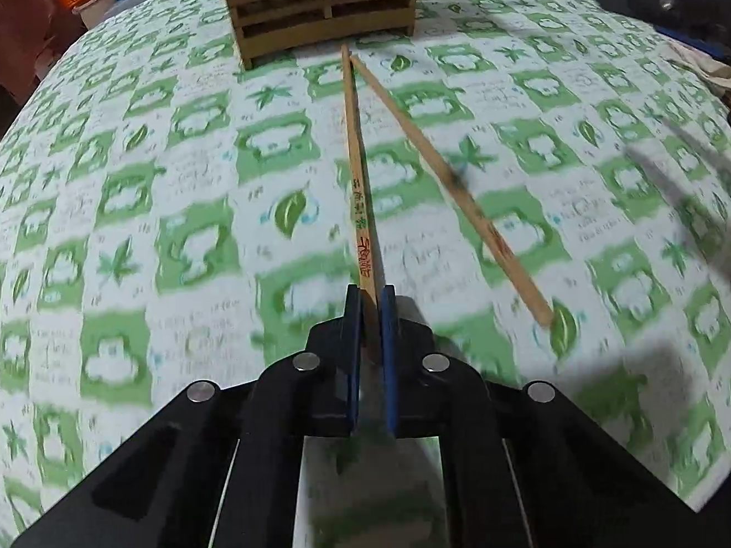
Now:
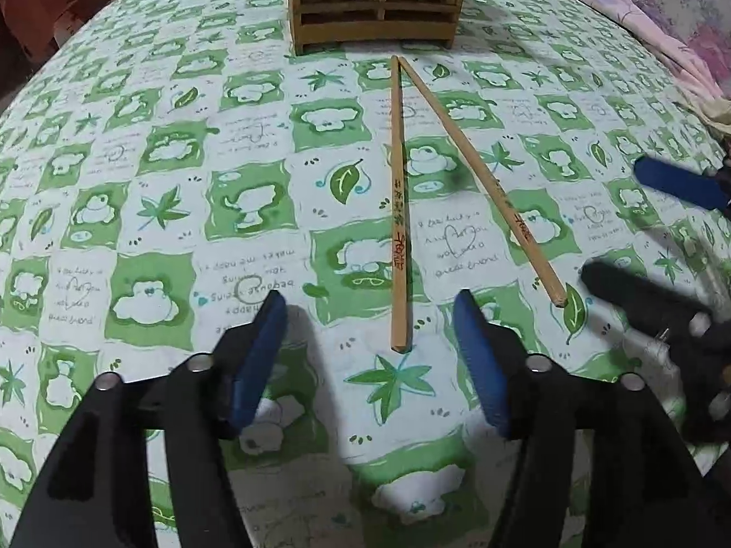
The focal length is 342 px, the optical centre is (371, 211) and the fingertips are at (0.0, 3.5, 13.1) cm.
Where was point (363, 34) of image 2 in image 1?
[313, 36]
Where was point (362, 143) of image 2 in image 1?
[309, 162]
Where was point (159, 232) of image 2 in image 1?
[115, 289]
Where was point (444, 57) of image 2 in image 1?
[404, 46]
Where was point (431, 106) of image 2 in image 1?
[388, 106]
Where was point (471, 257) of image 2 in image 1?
[435, 285]
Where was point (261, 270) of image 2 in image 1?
[209, 323]
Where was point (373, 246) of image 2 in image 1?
[323, 282]
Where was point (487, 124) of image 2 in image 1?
[453, 117]
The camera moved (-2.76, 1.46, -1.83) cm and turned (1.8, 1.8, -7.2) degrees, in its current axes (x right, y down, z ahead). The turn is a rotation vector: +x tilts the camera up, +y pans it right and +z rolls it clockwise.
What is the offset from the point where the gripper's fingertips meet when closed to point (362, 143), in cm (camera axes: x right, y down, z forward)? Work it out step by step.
Match in image 1: (309, 162)
Lens distortion: small
Corrected for the turn = (309, 162) rotated by (-1.8, -1.8, 7.2) degrees = (304, 165)
Parallax in x = 304 - 362 = -58 px
Pixels from centre = 304 - 371 = -67 px
Depth = (focal length * move right - pixels from centre * move ahead) / parallax = (342 * (-2.76) - (-67) * (-1.83)) / (-58) = (-943.92 - 122.61) / (-58) = -1066.53 / (-58) = 18.4 cm
Right of the camera = (x - centre x) * depth / focal length = (362 - 371) * 18.4 / 342 = -0.5 cm
Down from the camera = (y - centre y) * depth / focal length = (143 - 211) * 18.4 / 342 = -3.7 cm
Offset = (right, down, depth) - fingertips = (-0.5, -3.7, 18.4) - (0.0, 3.5, 13.1) = (-0.5, -7.2, 5.3) cm
Would closing now pinch that exact spot? no
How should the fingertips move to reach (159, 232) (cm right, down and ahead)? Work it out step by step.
Match in image 1: (115, 289)
Lens distortion: too large to triangulate
Depth ~ 13.7 cm
Right of the camera ~ -9.9 cm
Down from the camera ~ 1.0 cm
Offset = (right, down, depth) - fingertips = (-9.9, 1.0, 13.7) - (0.0, 3.5, 13.1) = (-9.9, -2.5, 0.6) cm
Would closing now pinch that exact spot? no
